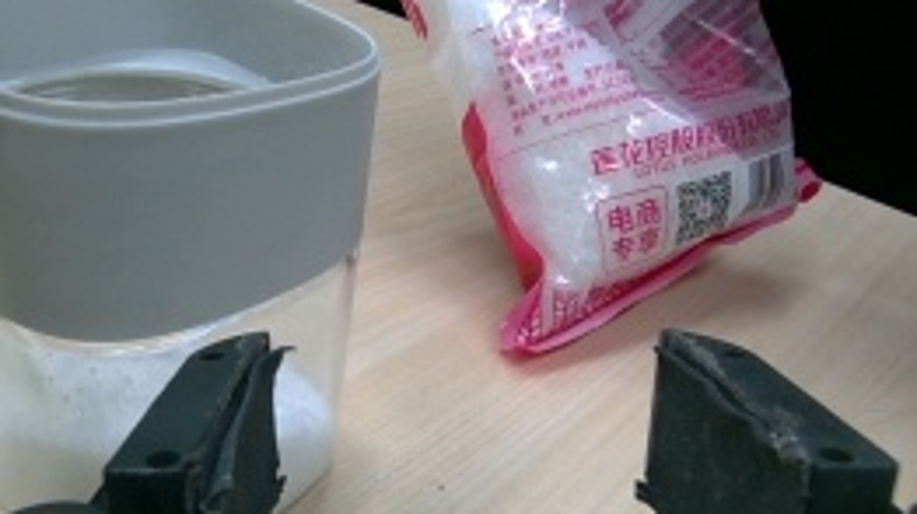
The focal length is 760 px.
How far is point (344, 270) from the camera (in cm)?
14.8
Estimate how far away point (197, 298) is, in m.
0.119
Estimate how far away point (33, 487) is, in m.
0.147
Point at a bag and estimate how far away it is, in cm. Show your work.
Position in the image: (617, 85)
Opposite edges: (465, 132), (769, 39)
Span in the image = sqrt((769 - 465)^2 + (132 - 39)^2) = 318 px
True span ≈ 10.9 cm
Depth = focal length * true span / span in the image = 760 * 10.9 / 318 = 26.1 cm
